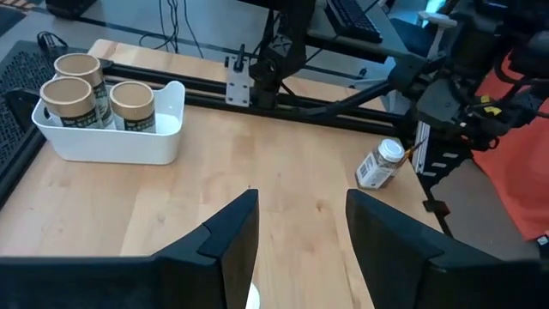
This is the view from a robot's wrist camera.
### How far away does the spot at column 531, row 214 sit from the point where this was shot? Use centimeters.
174.5 cm.

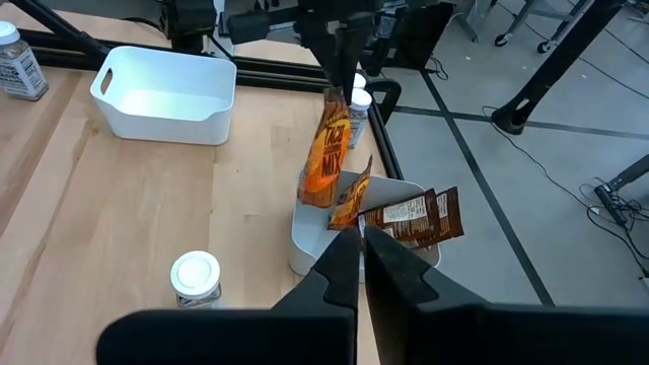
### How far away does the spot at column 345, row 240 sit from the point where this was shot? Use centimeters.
9.3 cm.

